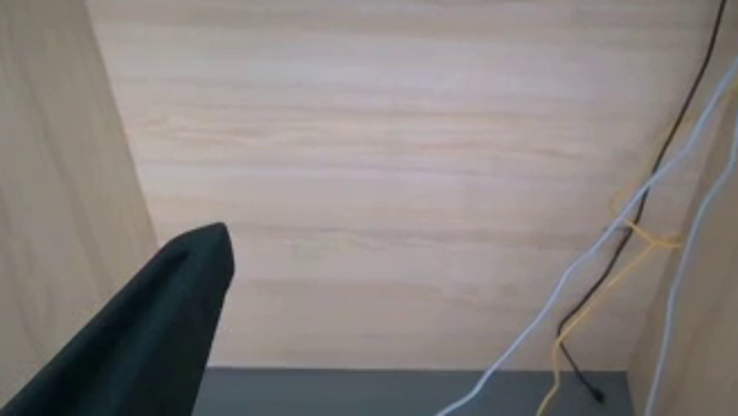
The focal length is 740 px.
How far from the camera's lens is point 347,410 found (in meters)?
1.216

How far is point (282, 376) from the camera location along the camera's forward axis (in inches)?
49.87

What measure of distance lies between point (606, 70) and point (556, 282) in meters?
0.356

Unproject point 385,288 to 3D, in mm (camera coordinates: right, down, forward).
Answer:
(26, 124, 1156)

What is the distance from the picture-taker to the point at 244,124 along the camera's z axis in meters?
0.983

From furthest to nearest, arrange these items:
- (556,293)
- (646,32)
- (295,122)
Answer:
(556,293)
(295,122)
(646,32)

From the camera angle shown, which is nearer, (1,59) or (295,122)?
(1,59)

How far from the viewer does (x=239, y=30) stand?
0.901m

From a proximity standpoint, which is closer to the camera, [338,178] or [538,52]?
[538,52]

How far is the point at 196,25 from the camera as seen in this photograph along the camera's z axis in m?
0.904

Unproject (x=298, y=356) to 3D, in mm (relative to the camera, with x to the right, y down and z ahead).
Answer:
(-114, 246, 1271)

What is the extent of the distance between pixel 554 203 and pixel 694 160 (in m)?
0.188

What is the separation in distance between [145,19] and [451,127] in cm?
36.3

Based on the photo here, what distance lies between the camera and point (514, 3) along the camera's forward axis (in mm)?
855

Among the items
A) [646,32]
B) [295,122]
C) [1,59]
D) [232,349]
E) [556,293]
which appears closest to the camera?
[1,59]

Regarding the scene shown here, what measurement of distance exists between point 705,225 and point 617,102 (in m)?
0.205

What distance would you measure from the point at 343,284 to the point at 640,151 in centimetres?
46.8

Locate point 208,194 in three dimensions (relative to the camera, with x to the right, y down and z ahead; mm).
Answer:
(-209, -14, 1060)

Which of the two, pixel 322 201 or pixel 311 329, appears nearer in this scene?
pixel 322 201

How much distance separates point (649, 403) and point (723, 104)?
487 mm

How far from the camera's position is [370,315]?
3.929 ft

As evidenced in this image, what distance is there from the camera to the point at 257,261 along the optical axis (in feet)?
3.716

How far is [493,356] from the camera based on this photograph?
124.8cm
